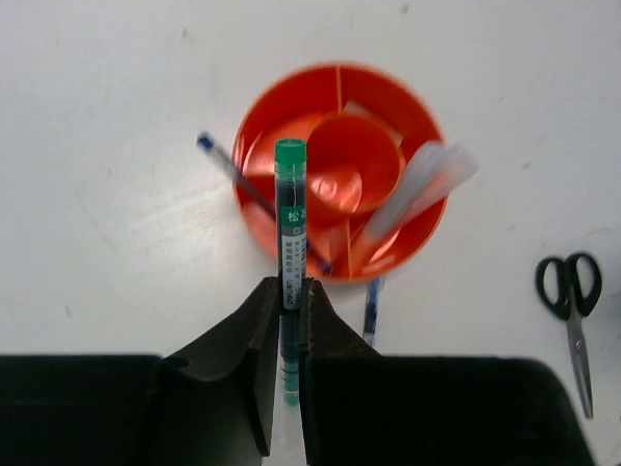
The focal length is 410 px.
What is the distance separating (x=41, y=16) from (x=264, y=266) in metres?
0.287

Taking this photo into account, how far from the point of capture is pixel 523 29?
1.335 feet

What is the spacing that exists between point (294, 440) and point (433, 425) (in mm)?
354

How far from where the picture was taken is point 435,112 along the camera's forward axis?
0.388 metres

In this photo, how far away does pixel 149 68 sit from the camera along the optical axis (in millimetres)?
357

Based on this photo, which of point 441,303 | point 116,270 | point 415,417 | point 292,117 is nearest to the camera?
point 415,417

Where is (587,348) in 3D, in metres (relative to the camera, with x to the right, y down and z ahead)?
(0.265, 0.111, 0.387)

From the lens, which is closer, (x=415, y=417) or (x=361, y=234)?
(x=415, y=417)

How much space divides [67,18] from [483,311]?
45.2cm

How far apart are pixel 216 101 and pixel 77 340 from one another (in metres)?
0.233

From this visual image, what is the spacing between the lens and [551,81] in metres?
0.406

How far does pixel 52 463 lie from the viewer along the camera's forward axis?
0.029m

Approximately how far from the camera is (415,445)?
0.030 m

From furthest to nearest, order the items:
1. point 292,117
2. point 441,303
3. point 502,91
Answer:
point 502,91
point 441,303
point 292,117

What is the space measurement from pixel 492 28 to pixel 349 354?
42.9 cm

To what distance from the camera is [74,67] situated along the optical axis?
0.349 meters

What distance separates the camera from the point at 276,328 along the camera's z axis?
11.6cm

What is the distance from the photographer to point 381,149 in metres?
0.268

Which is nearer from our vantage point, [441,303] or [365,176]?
[365,176]

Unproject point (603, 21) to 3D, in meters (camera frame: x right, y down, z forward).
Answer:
(0.298, -0.214, 0.419)

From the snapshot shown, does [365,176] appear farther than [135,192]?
No

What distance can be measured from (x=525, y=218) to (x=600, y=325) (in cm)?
12.7

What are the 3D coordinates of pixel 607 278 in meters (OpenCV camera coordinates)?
(0.290, 0.045, 0.396)
